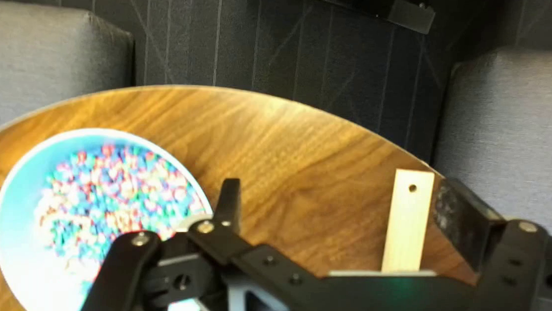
Q1. please estimate depth for the surface at (105, 158)
[m]
A1. The surface at (105, 158) sits about 0.318 m away.

Q2. What's the distance from my viewpoint to the surface at (370, 262)? [m]
A2. About 0.329 m from the camera.

Q3. Say which is nearer to the lens: the surface at (99, 52) or the surface at (372, 15).
A3. The surface at (99, 52) is closest.

